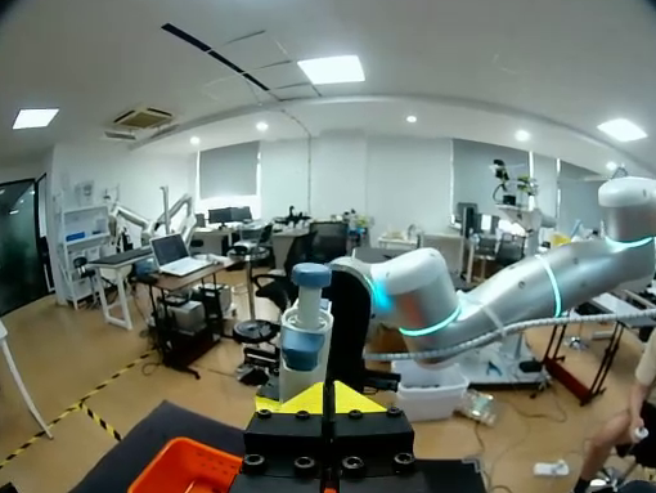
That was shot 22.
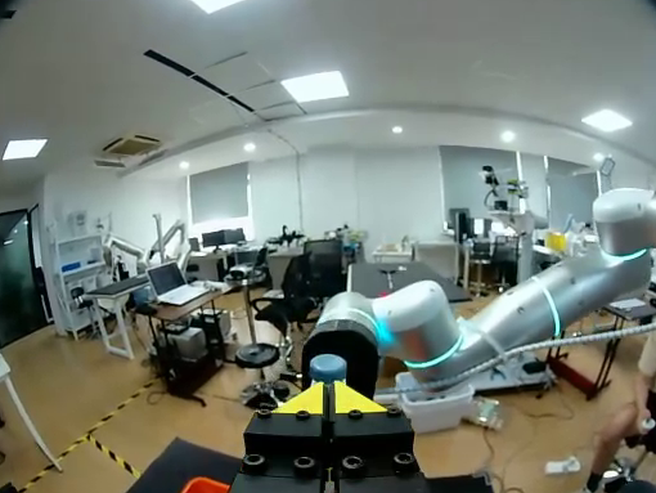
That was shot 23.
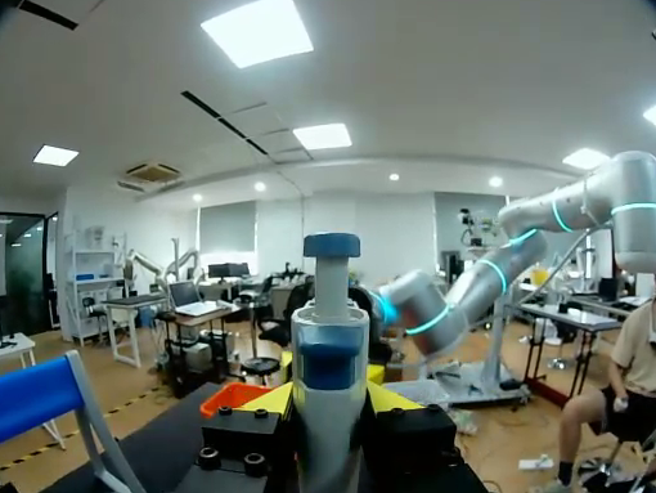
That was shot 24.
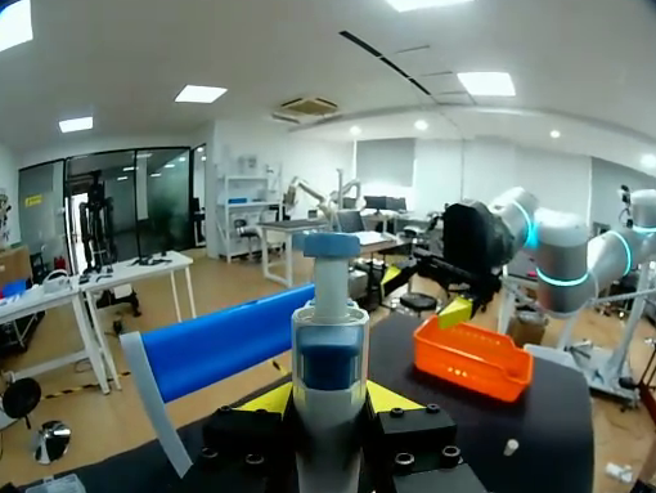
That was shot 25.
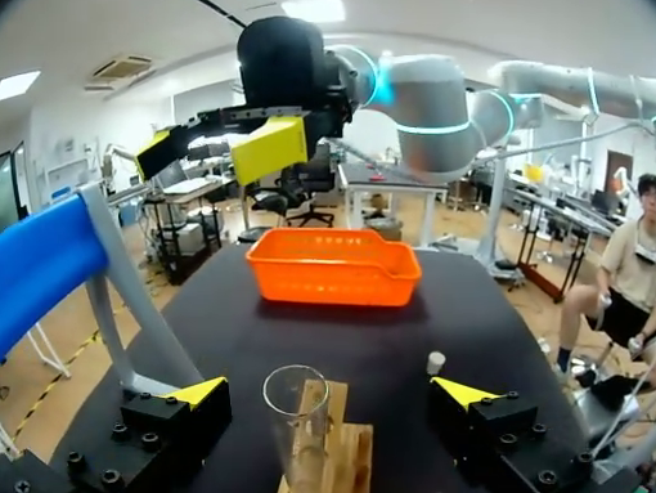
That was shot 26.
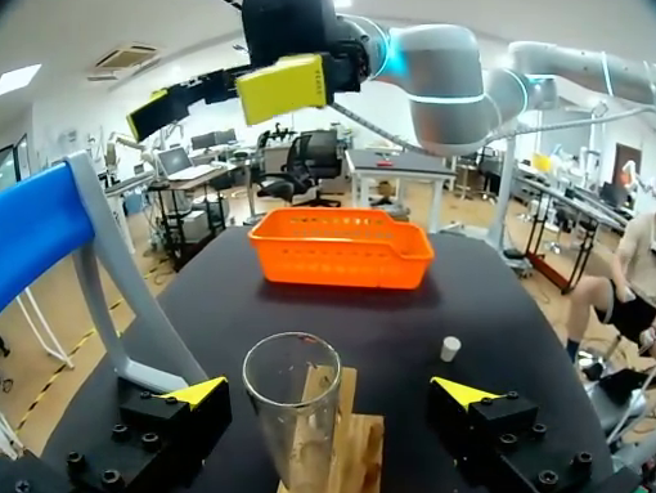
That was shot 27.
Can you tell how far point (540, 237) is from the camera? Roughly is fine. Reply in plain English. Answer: 2.1 m.
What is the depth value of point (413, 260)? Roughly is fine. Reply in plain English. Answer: Depth: 0.4 m.
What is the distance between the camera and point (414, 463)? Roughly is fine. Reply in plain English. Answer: Its depth is about 0.2 m.
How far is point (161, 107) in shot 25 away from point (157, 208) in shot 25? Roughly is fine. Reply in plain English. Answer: It comes to 2.4 m.
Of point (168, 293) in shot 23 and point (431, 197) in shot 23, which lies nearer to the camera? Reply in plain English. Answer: Point (168, 293) in shot 23, it seems.
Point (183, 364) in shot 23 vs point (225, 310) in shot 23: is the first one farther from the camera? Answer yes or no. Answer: No.
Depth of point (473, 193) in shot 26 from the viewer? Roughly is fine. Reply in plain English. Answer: Maybe 4.3 m.
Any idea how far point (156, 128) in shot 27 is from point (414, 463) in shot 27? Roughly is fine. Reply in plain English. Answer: That's roughly 0.3 m.
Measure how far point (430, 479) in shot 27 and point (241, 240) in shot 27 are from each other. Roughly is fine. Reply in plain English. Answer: They're about 0.6 m apart.
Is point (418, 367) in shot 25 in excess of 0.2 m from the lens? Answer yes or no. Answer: Yes.
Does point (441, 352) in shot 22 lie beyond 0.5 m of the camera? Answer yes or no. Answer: No.
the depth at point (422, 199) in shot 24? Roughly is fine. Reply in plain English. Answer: It's about 5.1 m away.
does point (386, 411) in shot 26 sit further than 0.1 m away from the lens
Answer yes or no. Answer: Yes.
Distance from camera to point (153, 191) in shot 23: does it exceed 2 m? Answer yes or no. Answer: Yes.
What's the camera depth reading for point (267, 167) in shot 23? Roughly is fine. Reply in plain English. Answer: It's about 5.2 m away.
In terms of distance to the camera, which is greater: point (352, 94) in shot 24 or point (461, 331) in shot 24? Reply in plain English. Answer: Probably point (352, 94) in shot 24.
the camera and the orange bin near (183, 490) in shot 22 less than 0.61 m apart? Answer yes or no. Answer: Yes.
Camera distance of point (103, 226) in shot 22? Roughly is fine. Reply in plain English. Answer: About 3.5 m.
